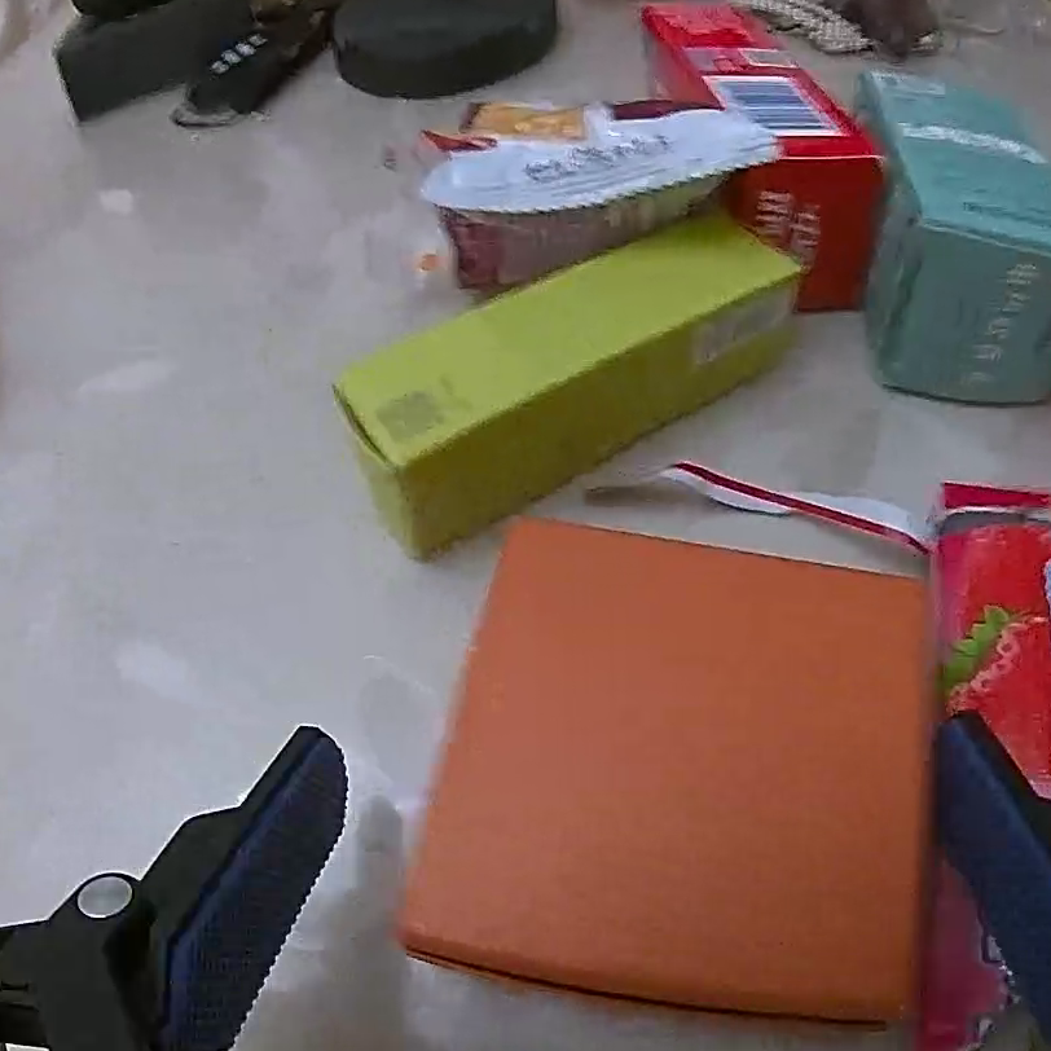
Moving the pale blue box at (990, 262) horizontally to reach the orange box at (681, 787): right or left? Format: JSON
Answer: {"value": "left"}
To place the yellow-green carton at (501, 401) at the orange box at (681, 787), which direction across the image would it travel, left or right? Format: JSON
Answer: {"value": "right"}
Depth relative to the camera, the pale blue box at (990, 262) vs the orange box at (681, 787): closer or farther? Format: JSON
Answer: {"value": "farther"}
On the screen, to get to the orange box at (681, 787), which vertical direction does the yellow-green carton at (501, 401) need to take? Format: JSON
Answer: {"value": "down"}
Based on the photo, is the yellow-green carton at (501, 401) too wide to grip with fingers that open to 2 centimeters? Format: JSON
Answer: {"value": true}
